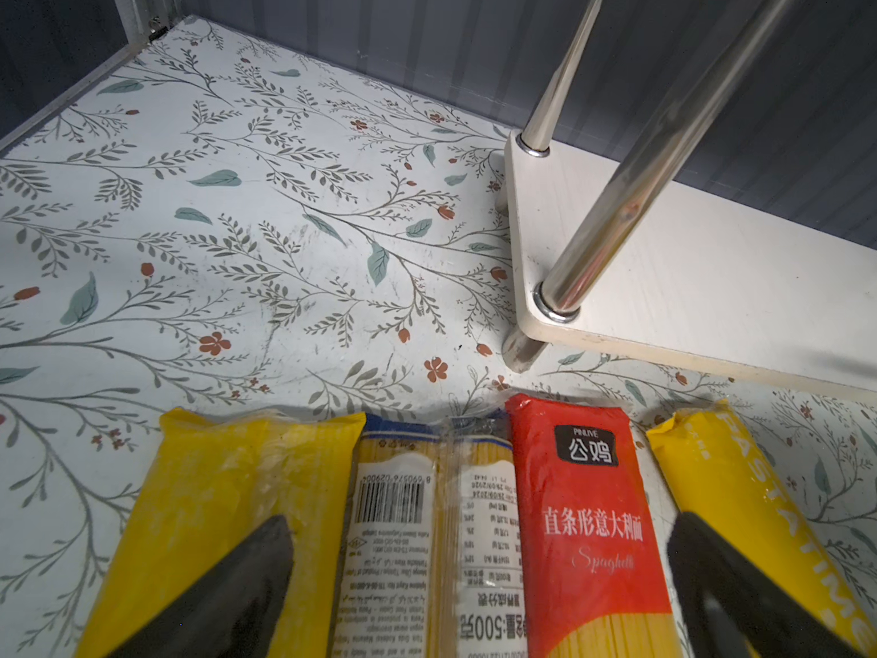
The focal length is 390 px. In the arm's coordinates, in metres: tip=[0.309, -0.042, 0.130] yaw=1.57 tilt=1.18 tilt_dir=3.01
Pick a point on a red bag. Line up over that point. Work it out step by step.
Red bag: pixel (591, 564)
Where the gripper would land: (411, 590)
Error right in the picture ≈ 0.086 m
Error up in the picture ≈ 0.011 m
Picture right, in the arm's axes = (cos(yaw), sin(yaw)) = (cos(1.57), sin(1.57)) = (0.001, 1.000)
Picture up, in the arm's axes = (-sin(yaw), cos(yaw)) = (-1.000, 0.001)
Move = error right × picture right + error up × picture up = 0.086 × (0.001, 1.000) + 0.011 × (-1.000, 0.001) = (-0.011, 0.086) m
Goal = tip + move = (0.309, -0.042) + (-0.011, 0.086) = (0.298, 0.044) m
Length of the move = √((-0.011)² + 0.086²) = 0.087 m
Already lined up (within 0.02 m)? 0.087 ≥ 0.02, so no
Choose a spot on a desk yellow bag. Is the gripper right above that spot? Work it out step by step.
Desk yellow bag: pixel (721, 478)
Where the gripper would land: (411, 590)
Error right in the picture ≈ 0.196 m
Error up in the picture ≈ 0.061 m
Picture right, in the arm's axes = (cos(yaw), sin(yaw)) = (cos(1.57), sin(1.57)) = (0.001, 1.000)
Picture up, in the arm's axes = (-sin(yaw), cos(yaw)) = (-1.000, 0.001)
Move = error right × picture right + error up × picture up = 0.196 × (0.001, 1.000) + 0.061 × (-1.000, 0.001) = (-0.061, 0.196) m
Goal = tip + move = (0.309, -0.042) + (-0.061, 0.196) = (0.248, 0.154) m
Length of the move = √((-0.061)² + 0.196²) = 0.205 m
Lined up (within 0.02 m)? 0.205 ≥ 0.02, so no
